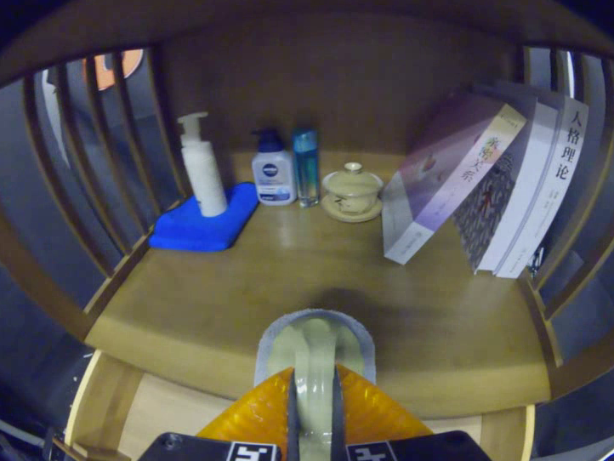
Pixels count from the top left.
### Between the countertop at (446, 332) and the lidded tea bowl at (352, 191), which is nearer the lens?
countertop

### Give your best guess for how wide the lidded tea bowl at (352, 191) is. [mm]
72

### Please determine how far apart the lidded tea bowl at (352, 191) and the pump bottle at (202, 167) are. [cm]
21.2

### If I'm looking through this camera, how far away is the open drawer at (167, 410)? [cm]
28.0

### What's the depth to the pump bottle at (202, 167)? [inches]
13.4

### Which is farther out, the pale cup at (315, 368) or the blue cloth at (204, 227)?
blue cloth

